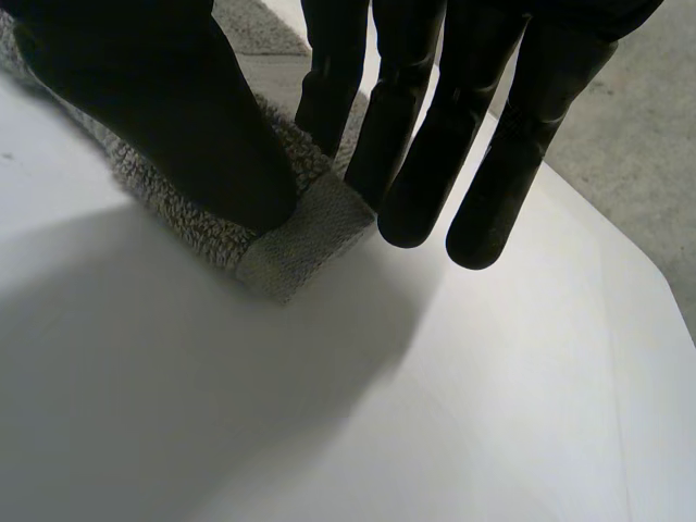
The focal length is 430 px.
(1) What's the distance between the surface at column 663, row 212 and the surface at column 648, row 165? Use a full sentence.
Solution: The vector from the surface at column 663, row 212 to the surface at column 648, row 165 has a length of 6.6 cm.
(2) Determine the distance from the surface at column 622, row 66 to the surface at column 692, row 114. Use a full sentence.
Solution: A string stretched from the surface at column 622, row 66 to the surface at column 692, row 114 would measure 9.8 cm.
(3) dist the surface at column 662, row 246 to the surface at column 662, row 286? Use a full sentence.
Solution: The direct distance between the surface at column 662, row 246 and the surface at column 662, row 286 works out to 10.0 cm.
(4) How far does the camera sit from the surface at column 692, row 114? Use a full sentence.
Solution: From the look of it, the surface at column 692, row 114 is 50.8 cm from the camera.
(5) What's the z-distance of the surface at column 662, row 286 from the camera? Use a full sentence.
Solution: In camera coordinates, the surface at column 662, row 286 has a depth of 50.1 cm.
(6) Report the depth value at the surface at column 662, row 246. Use a full sentence.
Solution: The estimated depth of the surface at column 662, row 246 from the camera is 57.0 cm.
(7) Tell me how far into the scene the surface at column 648, row 165 sits, measured from the camera. Use a full sentence.
Solution: The depth of the surface at column 648, row 165 is 54.5 cm.
(8) Please report the distance between the lens and the surface at column 646, row 37. Use a full sentence.
Solution: Seen from the camera, the surface at column 646, row 37 lies at a depth of 50.2 cm.
